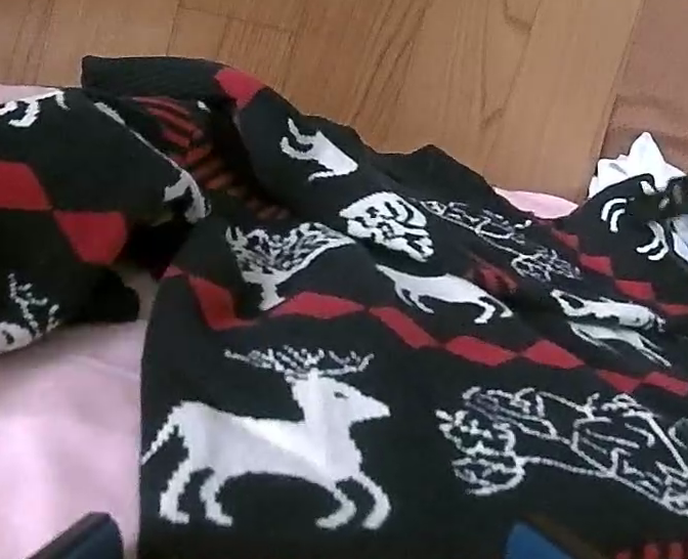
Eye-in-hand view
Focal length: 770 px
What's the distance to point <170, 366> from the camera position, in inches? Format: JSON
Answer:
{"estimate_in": 7.5}
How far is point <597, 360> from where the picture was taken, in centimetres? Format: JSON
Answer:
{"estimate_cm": 29.9}
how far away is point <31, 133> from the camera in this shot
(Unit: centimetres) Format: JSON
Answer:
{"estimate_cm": 22.5}
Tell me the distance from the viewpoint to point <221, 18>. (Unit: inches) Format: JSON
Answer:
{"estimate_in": 20.5}
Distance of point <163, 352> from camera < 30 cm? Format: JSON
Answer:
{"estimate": true}
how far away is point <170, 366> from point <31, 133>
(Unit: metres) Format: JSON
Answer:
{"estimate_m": 0.094}
